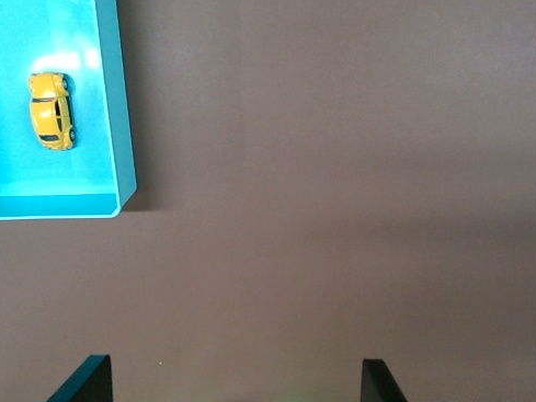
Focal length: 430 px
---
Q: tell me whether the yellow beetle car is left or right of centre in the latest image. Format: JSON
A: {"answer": "left"}
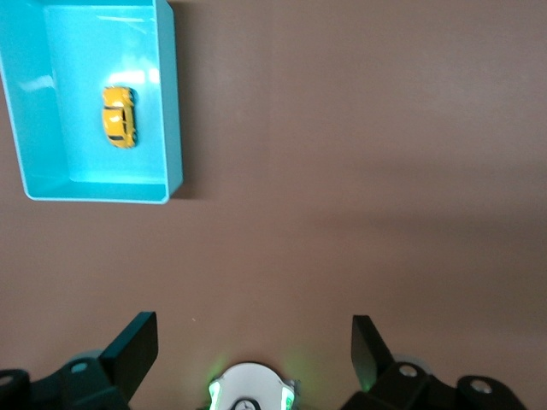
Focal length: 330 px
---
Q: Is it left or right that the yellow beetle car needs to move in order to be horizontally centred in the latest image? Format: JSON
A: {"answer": "right"}
